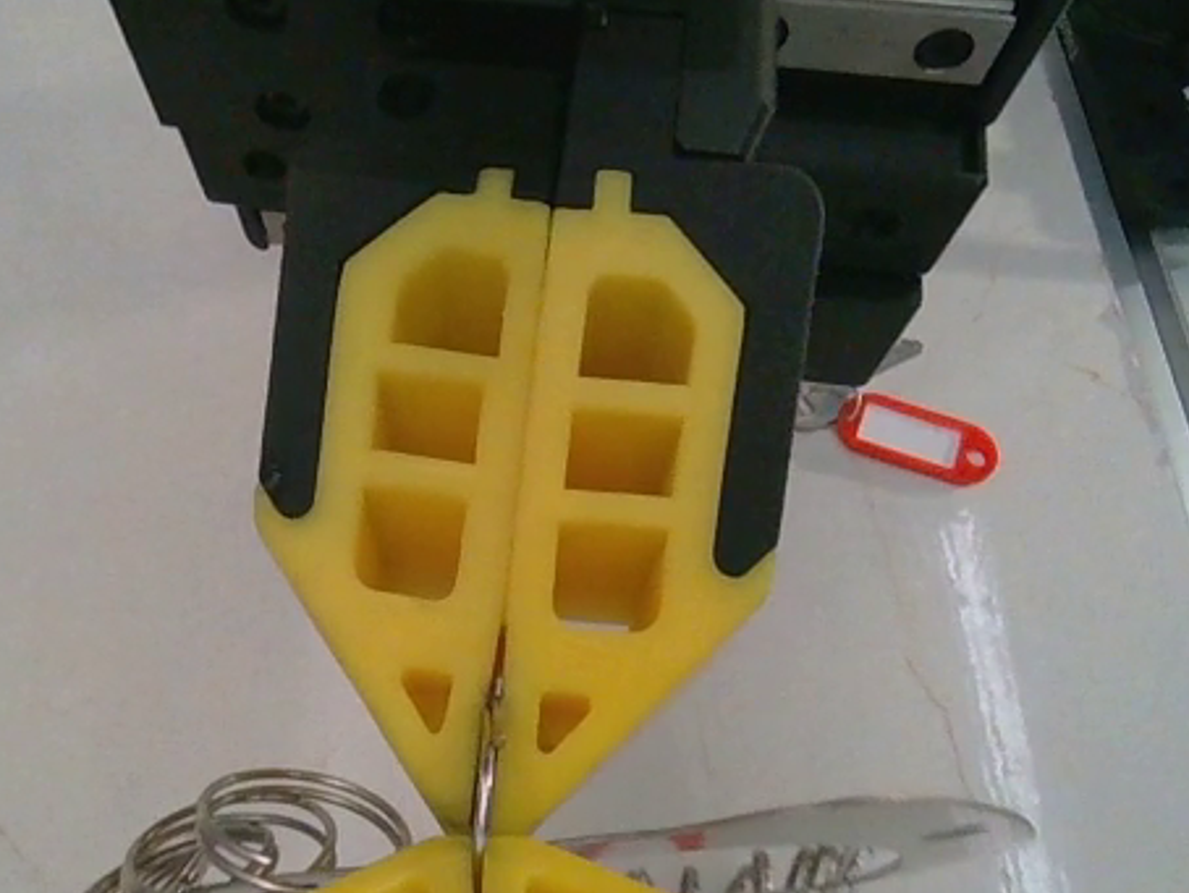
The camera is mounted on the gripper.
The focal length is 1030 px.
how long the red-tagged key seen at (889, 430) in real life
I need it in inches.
about 1.9 inches
